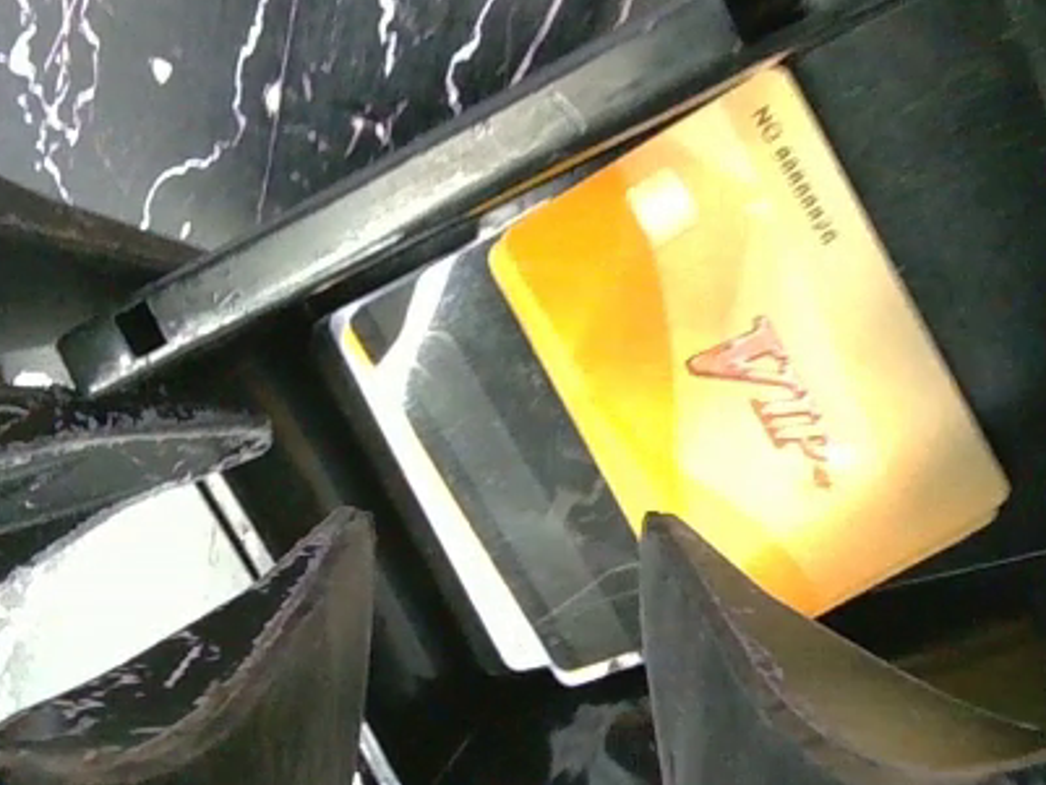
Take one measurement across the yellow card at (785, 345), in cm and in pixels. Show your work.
Real size ≈ 5.9 cm
Endpoints: (593, 452), (902, 282)
Apparent size = √((902 − 593)² + (452 − 282)²) = 353 px
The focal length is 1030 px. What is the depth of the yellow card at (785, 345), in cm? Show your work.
Depth = focal length × real size ÷ apparent size = 1030 × 5.9 ÷ 353 = 17.2 cm
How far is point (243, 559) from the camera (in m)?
0.194
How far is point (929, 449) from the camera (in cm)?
17.5
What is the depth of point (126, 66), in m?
0.214
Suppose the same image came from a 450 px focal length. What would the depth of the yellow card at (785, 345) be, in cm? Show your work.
Depth = focal length × real size ÷ apparent size = 450 × 5.9 ÷ 353 = 7.5 cm
